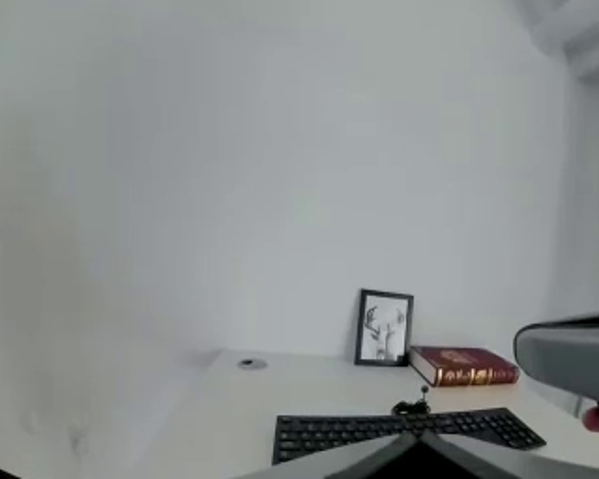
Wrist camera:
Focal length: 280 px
**Is point (225, 251) set back farther from the camera than the keyboard at pixel (397, 425)?
Options: Yes | No**
Yes

**Calculate the distance from point (358, 161) to the keyboard at pixel (397, 425).
Options: 72.0 in | 42.3 in | 24.8 in**
24.8 in

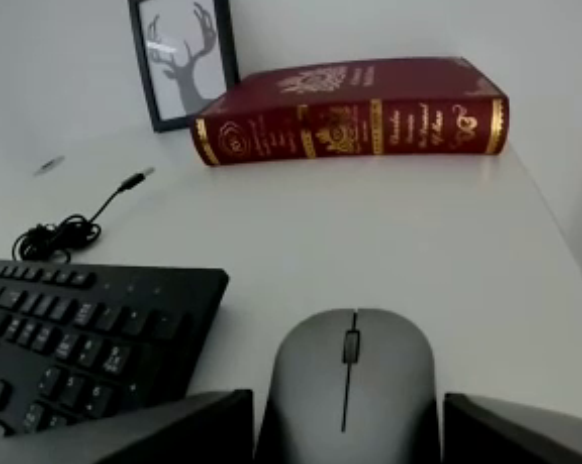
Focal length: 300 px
**Is the white table at pixel (366, 245) set back farther from the camera than the dark grey mouse at pixel (344, 456)?
Options: No | Yes**
Yes

**Calculate the distance from the white table at pixel (366, 245) to the dark grey mouse at pixel (344, 456).
Options: 8.1 in | 14.4 in | 4.5 in**
4.5 in

